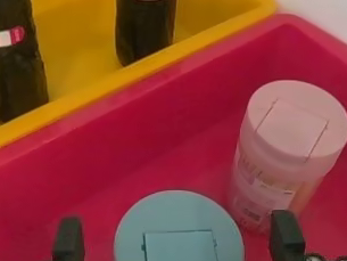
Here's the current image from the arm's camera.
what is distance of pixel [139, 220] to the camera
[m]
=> The camera sees pixel [139, 220] at a depth of 0.170m.
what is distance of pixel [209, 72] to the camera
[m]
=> The camera sees pixel [209, 72] at a depth of 0.261m.
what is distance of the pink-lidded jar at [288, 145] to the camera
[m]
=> The camera sees the pink-lidded jar at [288, 145] at a depth of 0.203m.
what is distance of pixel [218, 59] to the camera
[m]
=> The camera sees pixel [218, 59] at a depth of 0.260m.
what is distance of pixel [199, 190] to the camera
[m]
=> The camera sees pixel [199, 190] at a depth of 0.274m.
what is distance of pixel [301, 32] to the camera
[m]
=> The camera sees pixel [301, 32] at a depth of 0.277m.
